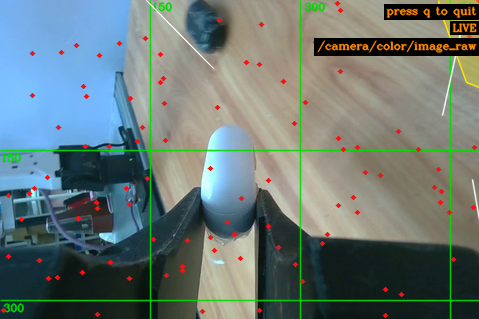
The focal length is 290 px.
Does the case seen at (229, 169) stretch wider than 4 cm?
No
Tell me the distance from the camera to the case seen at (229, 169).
12.4 cm
